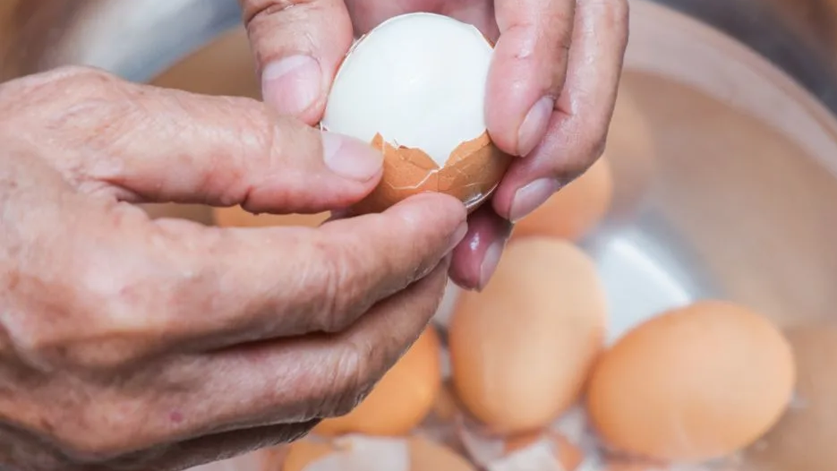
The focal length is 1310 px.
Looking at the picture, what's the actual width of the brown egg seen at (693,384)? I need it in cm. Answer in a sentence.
The brown egg seen at (693,384) measures 4.1 cm across.

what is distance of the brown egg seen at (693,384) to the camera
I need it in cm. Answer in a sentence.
The distance between the camera and the brown egg seen at (693,384) comes out to 34.3 cm.

